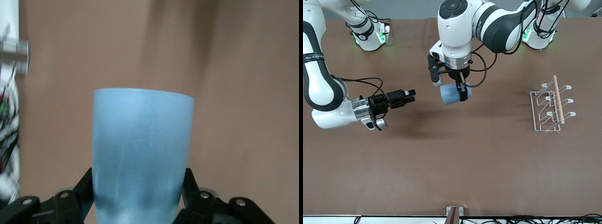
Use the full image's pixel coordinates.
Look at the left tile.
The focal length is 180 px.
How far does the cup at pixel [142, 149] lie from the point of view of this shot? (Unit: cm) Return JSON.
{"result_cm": 11.5}
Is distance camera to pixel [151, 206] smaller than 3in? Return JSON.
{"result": false}
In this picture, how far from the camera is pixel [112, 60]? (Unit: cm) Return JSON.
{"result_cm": 47.1}
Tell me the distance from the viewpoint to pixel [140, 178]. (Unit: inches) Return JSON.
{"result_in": 4.6}
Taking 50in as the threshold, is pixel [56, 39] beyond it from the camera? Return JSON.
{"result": false}
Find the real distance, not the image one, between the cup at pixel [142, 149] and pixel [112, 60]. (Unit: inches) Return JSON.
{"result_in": 15.8}
